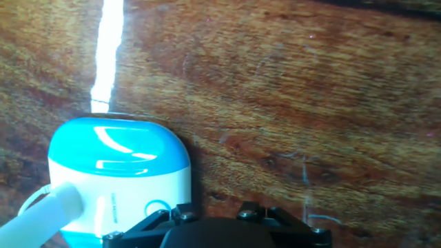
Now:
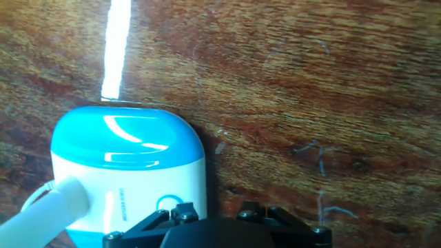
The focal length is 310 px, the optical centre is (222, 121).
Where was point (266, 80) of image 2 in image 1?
[246, 98]
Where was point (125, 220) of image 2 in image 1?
[115, 222]
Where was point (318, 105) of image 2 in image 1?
[291, 121]
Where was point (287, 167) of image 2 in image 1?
[264, 176]
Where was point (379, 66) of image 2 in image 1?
[344, 90]
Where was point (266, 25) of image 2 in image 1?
[245, 51]
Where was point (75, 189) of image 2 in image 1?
[71, 193]
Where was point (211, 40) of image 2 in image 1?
[197, 62]
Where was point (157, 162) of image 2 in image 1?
[146, 170]
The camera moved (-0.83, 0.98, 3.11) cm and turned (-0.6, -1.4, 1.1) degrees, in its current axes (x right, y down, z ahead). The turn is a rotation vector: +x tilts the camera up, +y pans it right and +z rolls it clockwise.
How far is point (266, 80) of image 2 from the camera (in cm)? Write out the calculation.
Same point in image 1: (246, 98)
Lens distortion: small
Without the rotation = (246, 98) rotated by (0.6, 1.4, -1.1) degrees = (253, 94)
Disparity in y = 94 − 80 = 14 px
Pixels from centre = 94 − 121 = -27 px
Depth = (focal length × move down − pixels from centre × move ahead) / disparity = (310 × 0.98 − (-27) × 3.11) / 14 = (303.8 − (-83.97)) / 14 = 387.77 / 14 = 27.7 cm
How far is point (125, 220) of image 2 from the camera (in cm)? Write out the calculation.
Same point in image 1: (115, 222)
Lens distortion: small
Without the rotation = (115, 222) rotated by (0.6, 1.4, -1.1) degrees = (126, 220)
Disparity in x = 126 − 125 = 1 px, too small to triangulate
Estimated depth ≈ 29.8 cm
